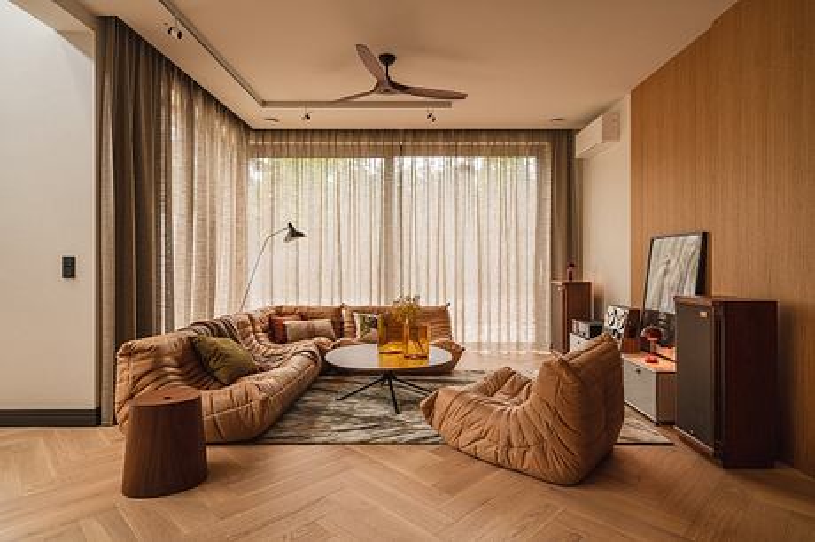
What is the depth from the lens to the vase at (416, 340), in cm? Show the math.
Edges: (416, 322), (416, 359)
Real span across the line of sight ≈ 29.3 cm
Apparent span = 359 − 322 = 37 px
Focal length ≈ 460 px
Depth = focal length × real span / apparent span = 460 × 29.3 / 37 = 364.3 cm
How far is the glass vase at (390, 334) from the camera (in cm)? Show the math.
Edges: (390, 315), (390, 354)
Real span across the line of sight ≈ 31.9 cm
Apparent span = 354 − 315 = 39 px
Depth = focal length × real span / apparent span = 460 × 31.9 / 39 = 376.3 cm
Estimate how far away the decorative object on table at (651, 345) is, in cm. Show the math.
Edges: (652, 325), (647, 362)
Real span across the line of sight ≈ 30.3 cm
Apparent span = √((652 − 647)² + (362 − 325)²) = 37 px
Depth = focal length × real span / apparent span = 460 × 30.3 / 37 = 376.7 cm
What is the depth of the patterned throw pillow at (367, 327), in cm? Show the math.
Edges: (366, 312), (366, 342)
Real span across the line of sight ≈ 31.6 cm
Apparent span = 342 − 312 = 30 px
Depth = focal length × real span / apparent span = 460 × 31.6 / 30 = 484.5 cm
